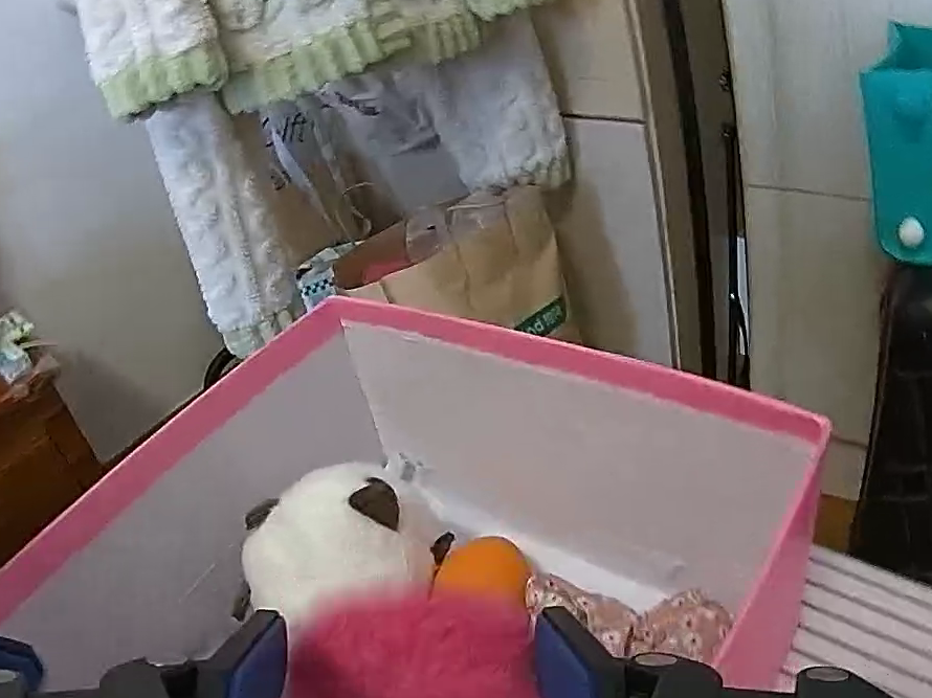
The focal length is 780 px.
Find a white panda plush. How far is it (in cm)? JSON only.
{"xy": [339, 537], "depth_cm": 26.2}
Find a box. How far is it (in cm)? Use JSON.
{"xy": [636, 479], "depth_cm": 26.1}
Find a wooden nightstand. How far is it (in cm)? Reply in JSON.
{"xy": [13, 456], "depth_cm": 96.3}
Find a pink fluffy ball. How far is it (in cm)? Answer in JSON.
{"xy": [415, 674], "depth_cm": 13.5}
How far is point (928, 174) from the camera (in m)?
0.549
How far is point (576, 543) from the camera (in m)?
0.307
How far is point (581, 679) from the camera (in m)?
0.109
